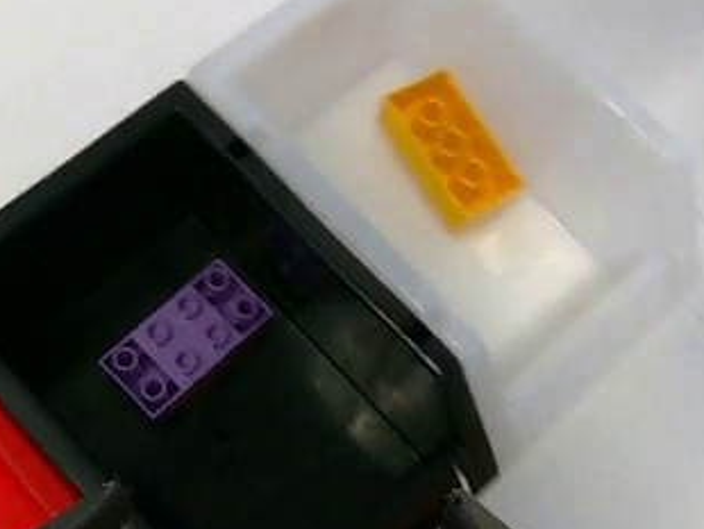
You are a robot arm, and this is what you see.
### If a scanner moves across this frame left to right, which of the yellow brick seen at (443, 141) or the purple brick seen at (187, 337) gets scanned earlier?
the purple brick

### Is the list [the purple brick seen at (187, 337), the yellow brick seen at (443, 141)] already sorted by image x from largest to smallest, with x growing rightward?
no

